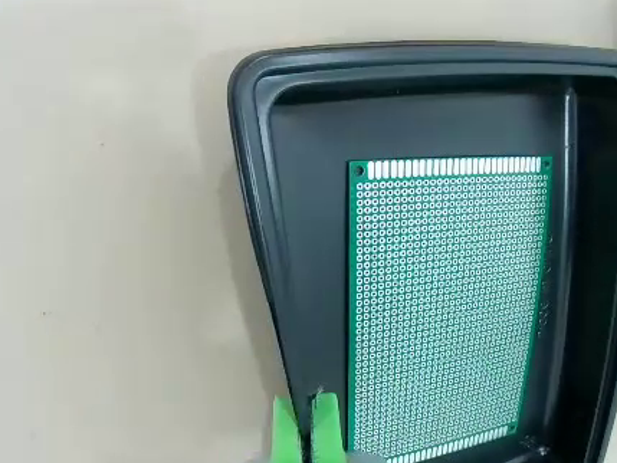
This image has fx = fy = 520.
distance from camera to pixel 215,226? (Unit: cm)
around 14.5 centimetres
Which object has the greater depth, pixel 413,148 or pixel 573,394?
pixel 573,394
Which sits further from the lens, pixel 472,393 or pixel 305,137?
pixel 472,393
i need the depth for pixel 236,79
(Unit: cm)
around 11.3 centimetres
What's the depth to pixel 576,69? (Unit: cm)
around 13.8 centimetres
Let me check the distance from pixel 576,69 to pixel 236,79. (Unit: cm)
around 10.1 centimetres
